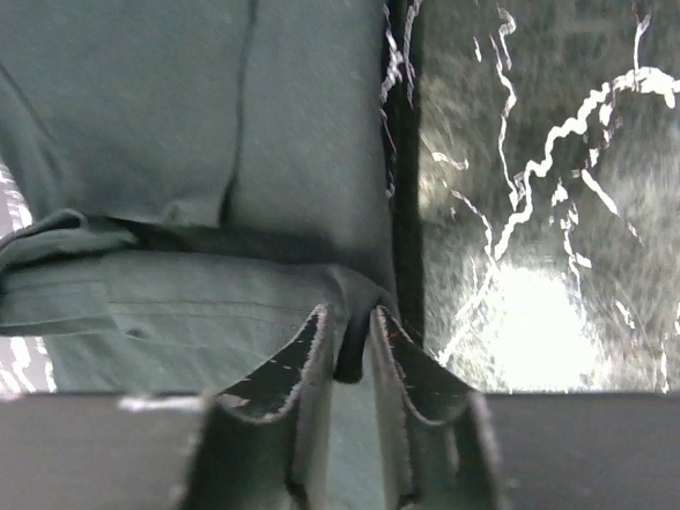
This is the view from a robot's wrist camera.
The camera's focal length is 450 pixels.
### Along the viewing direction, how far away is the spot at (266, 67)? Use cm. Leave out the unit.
17

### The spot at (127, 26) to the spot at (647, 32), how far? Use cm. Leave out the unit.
19

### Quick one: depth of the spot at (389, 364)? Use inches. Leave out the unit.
4

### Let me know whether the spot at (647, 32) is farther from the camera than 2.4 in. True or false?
true

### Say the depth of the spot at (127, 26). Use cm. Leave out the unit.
19

